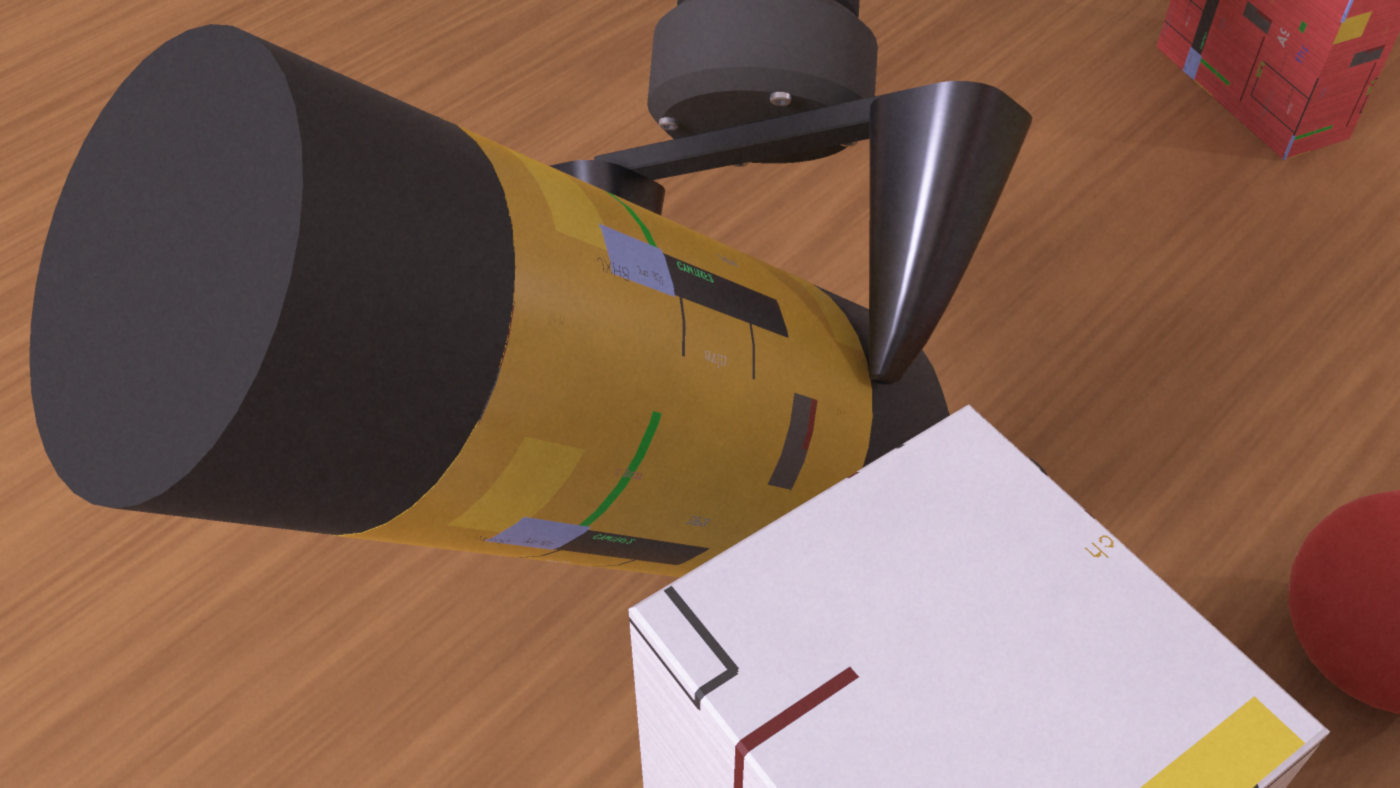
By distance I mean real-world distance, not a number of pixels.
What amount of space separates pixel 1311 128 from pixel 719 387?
0.42 m

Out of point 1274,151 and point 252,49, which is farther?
point 1274,151

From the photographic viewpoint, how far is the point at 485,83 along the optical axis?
0.61 metres

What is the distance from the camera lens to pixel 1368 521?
385 mm

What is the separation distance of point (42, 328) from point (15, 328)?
332 millimetres

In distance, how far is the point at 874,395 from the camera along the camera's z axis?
29.6 centimetres

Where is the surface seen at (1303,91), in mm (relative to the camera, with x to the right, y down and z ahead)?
(253, -127, 553)

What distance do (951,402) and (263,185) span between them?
340mm

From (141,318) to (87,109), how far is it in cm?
46.3

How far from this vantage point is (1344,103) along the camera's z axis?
22.20 inches

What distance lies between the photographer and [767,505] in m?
0.27

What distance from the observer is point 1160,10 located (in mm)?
652

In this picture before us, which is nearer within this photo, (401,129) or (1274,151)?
(401,129)

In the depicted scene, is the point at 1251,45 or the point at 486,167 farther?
the point at 1251,45

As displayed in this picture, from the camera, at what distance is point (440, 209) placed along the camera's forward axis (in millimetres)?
201

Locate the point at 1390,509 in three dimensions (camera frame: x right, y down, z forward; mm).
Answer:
(202, 34, 385)

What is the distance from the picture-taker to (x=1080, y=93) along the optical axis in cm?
60.9
